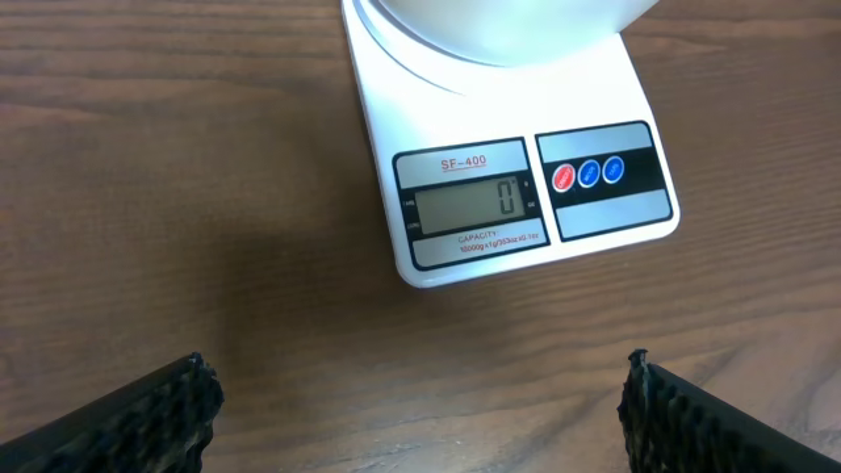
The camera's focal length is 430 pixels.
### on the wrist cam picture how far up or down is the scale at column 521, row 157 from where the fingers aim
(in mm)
Up 15 millimeters.

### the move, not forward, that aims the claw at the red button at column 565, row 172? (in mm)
Right 71 millimeters, up 7 millimeters.

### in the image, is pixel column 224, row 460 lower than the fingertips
Yes.

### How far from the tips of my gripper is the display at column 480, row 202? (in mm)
Roughly 121 millimeters.

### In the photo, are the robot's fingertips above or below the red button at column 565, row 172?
Below.

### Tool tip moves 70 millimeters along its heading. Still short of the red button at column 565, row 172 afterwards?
Yes.

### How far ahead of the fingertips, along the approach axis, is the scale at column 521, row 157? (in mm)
Roughly 135 millimeters.

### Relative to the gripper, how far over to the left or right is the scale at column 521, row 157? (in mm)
Right 48 millimeters.

